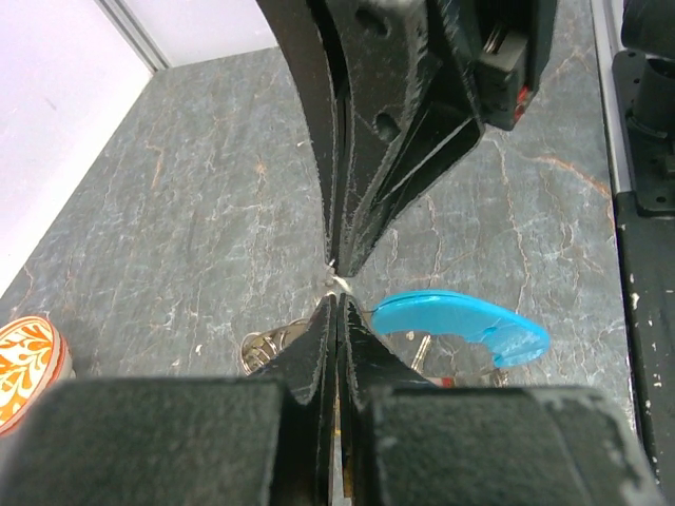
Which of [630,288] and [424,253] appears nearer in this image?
[630,288]

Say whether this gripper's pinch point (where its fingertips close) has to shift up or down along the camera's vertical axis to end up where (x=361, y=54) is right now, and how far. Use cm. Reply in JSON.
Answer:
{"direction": "up", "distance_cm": 6.4}

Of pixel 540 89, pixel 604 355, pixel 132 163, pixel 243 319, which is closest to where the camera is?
pixel 604 355

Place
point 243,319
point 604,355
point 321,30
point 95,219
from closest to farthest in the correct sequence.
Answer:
point 321,30
point 604,355
point 243,319
point 95,219

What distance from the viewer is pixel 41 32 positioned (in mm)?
615

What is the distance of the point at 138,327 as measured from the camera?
0.433m

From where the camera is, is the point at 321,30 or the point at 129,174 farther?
the point at 129,174

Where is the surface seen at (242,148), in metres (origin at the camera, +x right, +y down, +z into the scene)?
(-0.133, -0.140, 0.543)

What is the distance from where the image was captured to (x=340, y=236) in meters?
0.157

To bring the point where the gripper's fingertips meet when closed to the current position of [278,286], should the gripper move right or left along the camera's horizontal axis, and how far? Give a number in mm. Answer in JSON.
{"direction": "left", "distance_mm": 61}

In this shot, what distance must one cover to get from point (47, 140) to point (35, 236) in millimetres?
151

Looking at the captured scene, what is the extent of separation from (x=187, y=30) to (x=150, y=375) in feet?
2.029

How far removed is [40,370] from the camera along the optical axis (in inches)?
16.74

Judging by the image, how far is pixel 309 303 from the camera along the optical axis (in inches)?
14.96

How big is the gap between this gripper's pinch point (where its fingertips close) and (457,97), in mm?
80

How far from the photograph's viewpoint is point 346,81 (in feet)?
0.372

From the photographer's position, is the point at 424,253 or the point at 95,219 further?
the point at 95,219

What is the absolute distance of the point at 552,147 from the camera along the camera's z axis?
38.6 cm

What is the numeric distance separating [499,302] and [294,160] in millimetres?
290

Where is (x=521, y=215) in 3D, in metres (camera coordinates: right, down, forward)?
(0.154, -0.034, 0.358)

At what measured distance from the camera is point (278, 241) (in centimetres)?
43.2

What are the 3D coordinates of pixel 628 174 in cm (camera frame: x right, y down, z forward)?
(24.0, -6.7, 34.5)

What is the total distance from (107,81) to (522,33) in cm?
79.5

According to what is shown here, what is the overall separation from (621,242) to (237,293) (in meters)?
0.339

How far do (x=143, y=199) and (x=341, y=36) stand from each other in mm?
533

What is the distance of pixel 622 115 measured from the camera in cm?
37.0

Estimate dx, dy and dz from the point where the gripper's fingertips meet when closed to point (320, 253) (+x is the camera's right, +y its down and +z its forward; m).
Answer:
(-0.021, -0.019, 0.257)
